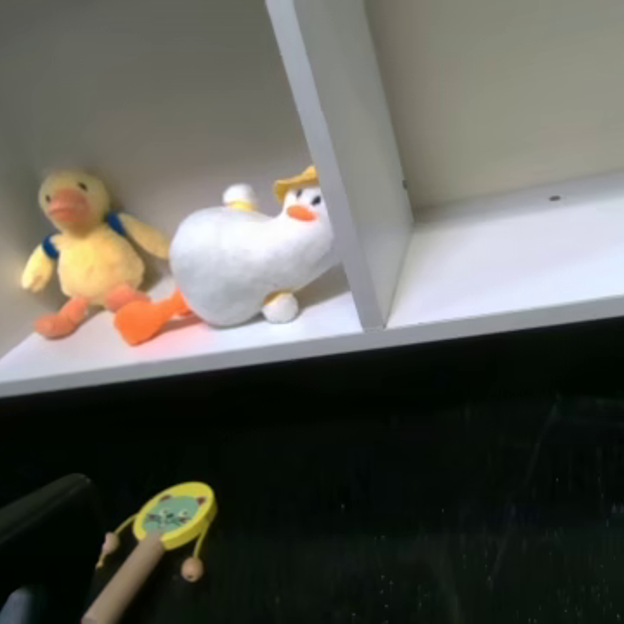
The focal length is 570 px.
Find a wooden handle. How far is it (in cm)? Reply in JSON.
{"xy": [122, 588], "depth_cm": 29.7}
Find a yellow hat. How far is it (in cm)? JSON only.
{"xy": [302, 181], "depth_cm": 35.2}
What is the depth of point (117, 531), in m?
0.351
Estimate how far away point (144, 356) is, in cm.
37.2
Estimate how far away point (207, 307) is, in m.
0.367
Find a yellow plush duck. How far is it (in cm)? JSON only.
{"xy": [91, 248], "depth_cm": 45.0}
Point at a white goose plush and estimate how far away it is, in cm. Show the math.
Location: (248, 257)
Opposite edges: (207, 208), (235, 323)
Size in pixels = √((235 - 207)² + (323 - 208)²) = 118 px
True size ≈ 7.5 cm
Depth = focal length · true size / size in pixels = 570 · 7.5 / 118 = 36.2 cm
